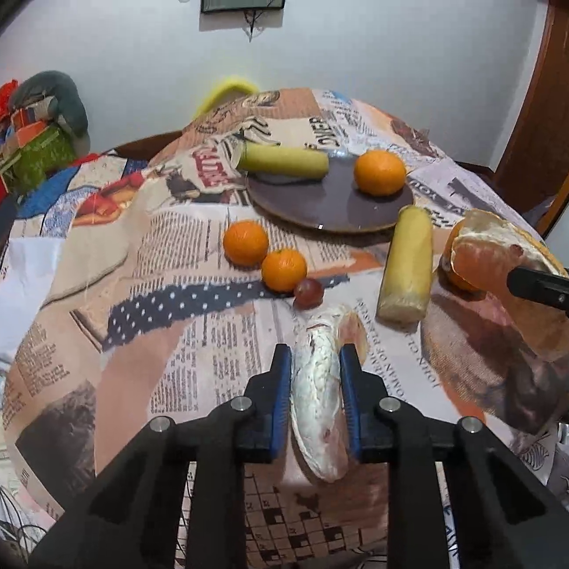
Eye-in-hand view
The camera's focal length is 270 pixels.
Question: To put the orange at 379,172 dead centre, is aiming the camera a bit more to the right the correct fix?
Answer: yes

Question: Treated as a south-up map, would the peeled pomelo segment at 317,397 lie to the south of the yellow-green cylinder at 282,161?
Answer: no

